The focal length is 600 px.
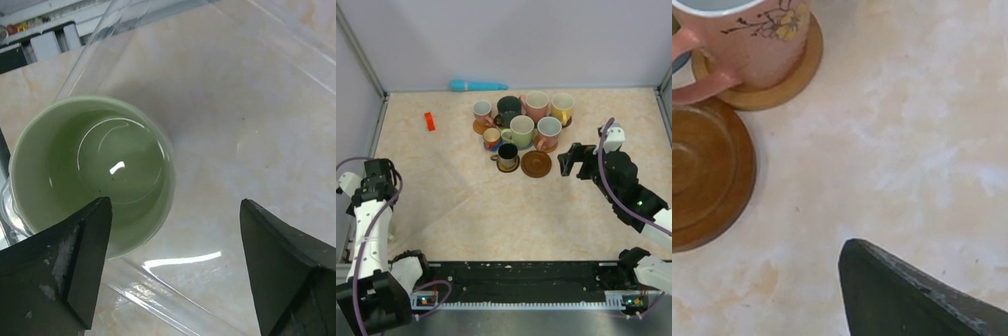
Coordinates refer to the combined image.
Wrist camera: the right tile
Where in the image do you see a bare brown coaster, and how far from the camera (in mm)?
(672,175), 380 mm

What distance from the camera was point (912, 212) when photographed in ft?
1.21

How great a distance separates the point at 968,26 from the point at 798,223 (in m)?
0.17

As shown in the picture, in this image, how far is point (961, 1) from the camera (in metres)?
0.42

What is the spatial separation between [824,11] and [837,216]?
0.15m

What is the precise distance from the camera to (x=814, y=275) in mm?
358

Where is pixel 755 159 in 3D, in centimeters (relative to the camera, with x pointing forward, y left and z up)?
(37.8, 5.3, 0.5)

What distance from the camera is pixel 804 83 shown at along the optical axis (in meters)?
0.40

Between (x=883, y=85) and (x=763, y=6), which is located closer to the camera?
(x=763, y=6)

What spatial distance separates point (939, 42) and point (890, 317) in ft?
1.02

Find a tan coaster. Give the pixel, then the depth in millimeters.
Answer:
(789, 66), 380 millimeters

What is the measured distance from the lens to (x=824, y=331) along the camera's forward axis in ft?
1.14

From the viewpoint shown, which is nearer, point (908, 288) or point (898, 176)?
point (908, 288)

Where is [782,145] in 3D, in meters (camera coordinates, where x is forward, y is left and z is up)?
(0.390, 0.037, 0.014)

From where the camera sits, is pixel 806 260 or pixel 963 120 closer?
pixel 806 260

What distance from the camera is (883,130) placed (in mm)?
390

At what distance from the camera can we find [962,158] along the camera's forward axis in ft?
1.25

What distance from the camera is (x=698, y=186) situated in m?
0.37

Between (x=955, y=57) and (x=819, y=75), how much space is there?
0.08 metres
